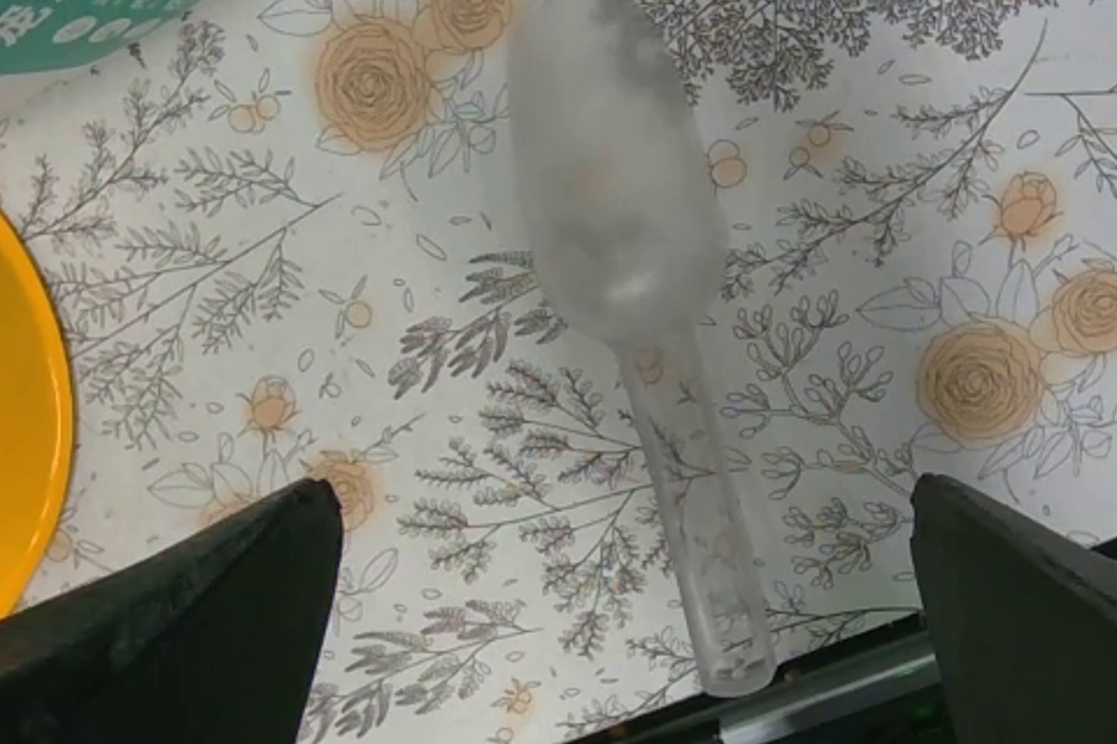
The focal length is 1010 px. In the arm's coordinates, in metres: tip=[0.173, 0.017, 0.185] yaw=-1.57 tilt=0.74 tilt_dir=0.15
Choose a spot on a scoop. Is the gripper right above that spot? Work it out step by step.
Scoop: at (615, 194)
Spot straight below the gripper: (706, 355)
Gap right in the image ≈ -0.030 m
Gap up in the image ≈ 0.053 m
Image right, in the arm's axes = (cos(yaw), sin(yaw)) = (cos(-1.57), sin(-1.57)) = (0.001, -1.000)
Image up, in the arm's axes = (-sin(yaw), cos(yaw)) = (1.000, 0.001)
Move = gap right * image right + gap up * image up = -0.030 * (0.001, -1.000) + 0.053 * (1.000, 0.001) = (0.053, 0.030) m
New position = tip + move = (0.173, 0.017) + (0.053, 0.030) = (0.226, 0.047) m
Distance to move = sqrt(0.053^2 + 0.030^2) = 0.061 m
Lined up (within 0.02 m)? 0.061 >= 0.02, so no
